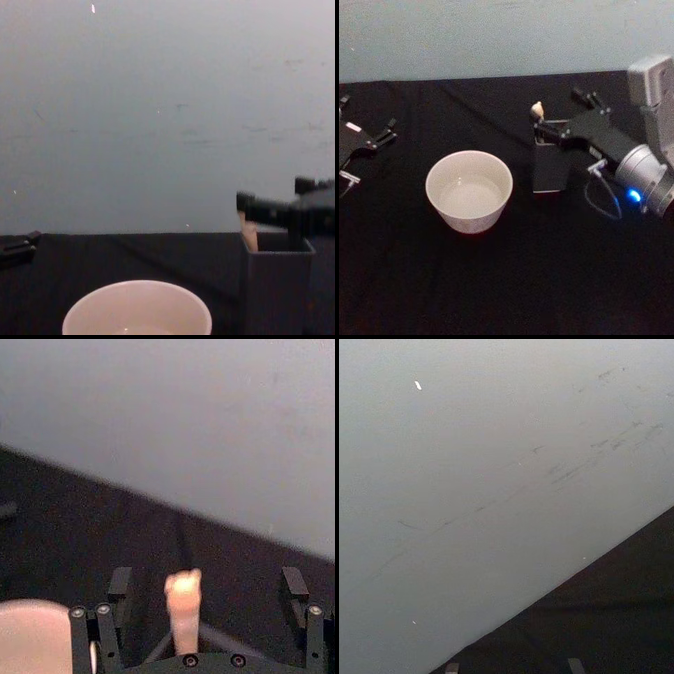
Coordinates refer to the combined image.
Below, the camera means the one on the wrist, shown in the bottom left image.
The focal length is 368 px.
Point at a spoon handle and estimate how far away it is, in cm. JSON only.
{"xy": [183, 608], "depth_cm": 19.5}
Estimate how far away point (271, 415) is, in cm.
44.6
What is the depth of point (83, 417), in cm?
62.1
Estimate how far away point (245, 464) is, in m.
0.490
